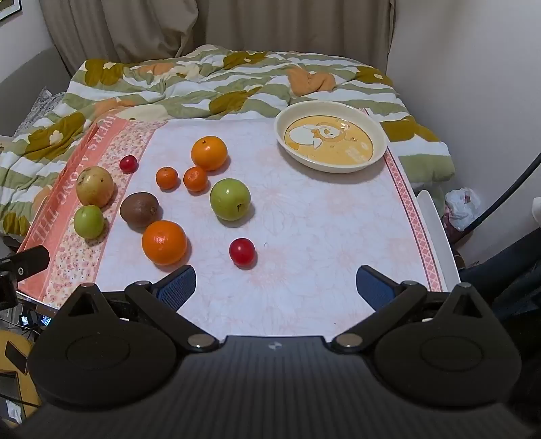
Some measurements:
What would you say the width of the green apple at [230, 194] is?
It's about 2.1 inches across.
Which object lies further away from the lens, the green apple at [230, 194] or the cream plate?
The cream plate is further.
Give me the range from the camera to the white plastic bag at [463, 203].
Roughly 27.3 inches.
